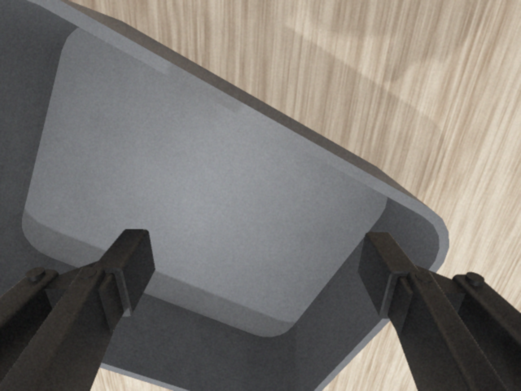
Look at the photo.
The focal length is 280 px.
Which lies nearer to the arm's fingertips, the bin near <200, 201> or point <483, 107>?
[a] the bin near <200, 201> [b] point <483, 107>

a

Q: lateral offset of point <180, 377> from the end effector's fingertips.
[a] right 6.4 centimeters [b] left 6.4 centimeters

b

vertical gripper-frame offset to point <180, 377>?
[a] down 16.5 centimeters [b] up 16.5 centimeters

a

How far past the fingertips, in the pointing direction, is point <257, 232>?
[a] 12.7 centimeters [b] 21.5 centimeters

a

